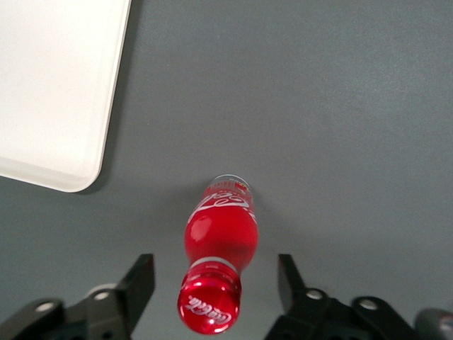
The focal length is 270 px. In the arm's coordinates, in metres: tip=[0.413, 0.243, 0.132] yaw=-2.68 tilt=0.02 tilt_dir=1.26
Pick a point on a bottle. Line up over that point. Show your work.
Bottle: pixel (220, 241)
Where the gripper would land: (212, 264)
Error right in the picture: about 0.004 m
Error up in the picture: about 0.008 m
Picture right, in the arm's axes = (cos(yaw), sin(yaw)) = (cos(-2.68), sin(-2.68)) = (-0.895, -0.445)
Picture up, in the arm's axes = (-sin(yaw), cos(yaw)) = (0.445, -0.895)
Move = error right * picture right + error up * picture up = 0.004 * (-0.895, -0.445) + 0.008 * (0.445, -0.895) = (0.000, -0.009) m
Target = tip + move = (0.413, 0.243) + (0.000, -0.009) = (0.413, 0.234) m
Length of the move = sqrt(0.000^2 + (-0.009)^2) = 0.009 m
Lined up already (within 0.02 m)? 0.009 < 0.02, so yes
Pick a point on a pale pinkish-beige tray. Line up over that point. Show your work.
Pale pinkish-beige tray: pixel (57, 85)
Where the gripper would land: (212, 264)
Error right in the picture: about -0.170 m
Error up in the picture: about 0.126 m
Picture right, in the arm's axes = (cos(yaw), sin(yaw)) = (cos(-2.68), sin(-2.68)) = (-0.895, -0.445)
Picture up, in the arm's axes = (-sin(yaw), cos(yaw)) = (0.445, -0.895)
Move = error right * picture right + error up * picture up = -0.170 * (-0.895, -0.445) + 0.126 * (0.445, -0.895) = (0.208, -0.037) m
Target = tip + move = (0.413, 0.243) + (0.208, -0.037) = (0.621, 0.206) m
Length of the move = sqrt(0.208^2 + (-0.037)^2) = 0.211 m
Lined up already (within 0.02 m)? 0.211 >= 0.02, so no
